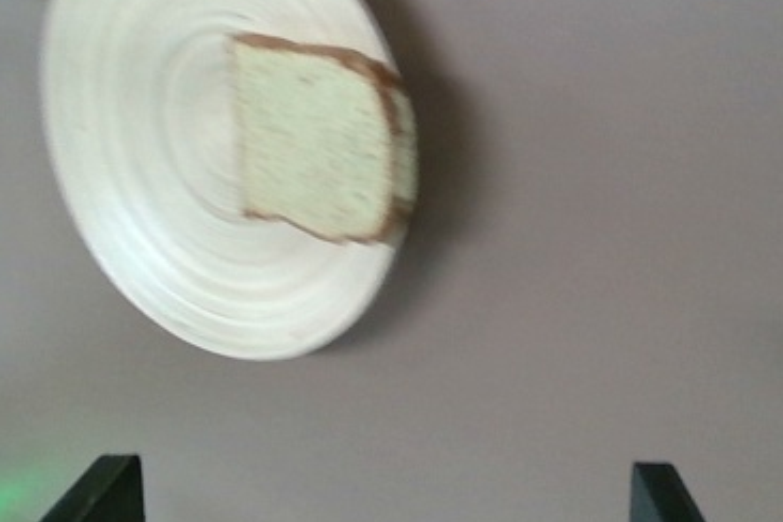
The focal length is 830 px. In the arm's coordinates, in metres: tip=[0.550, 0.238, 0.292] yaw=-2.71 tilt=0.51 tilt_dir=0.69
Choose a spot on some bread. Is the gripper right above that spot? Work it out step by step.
Bread: pixel (326, 118)
Going straight down, the gripper lands at: (699, 170)
Offset right in the picture ≈ -0.190 m
Offset up in the picture ≈ 0.021 m
Picture right, in the arm's axes = (cos(yaw), sin(yaw)) = (cos(-2.71), sin(-2.71)) = (-0.908, -0.418)
Picture up, in the arm's axes = (-sin(yaw), cos(yaw)) = (0.418, -0.908)
Move = offset right × picture right + offset up × picture up = -0.190 × (-0.908, -0.418) + 0.021 × (0.418, -0.908) = (0.181, 0.060) m
Goal = tip + move = (0.550, 0.238) + (0.181, 0.060) = (0.731, 0.298) m
Distance to move = √(0.181² + 0.060²) = 0.191 m
Lined up (within 0.02 m)? 0.191 ≥ 0.02, so no
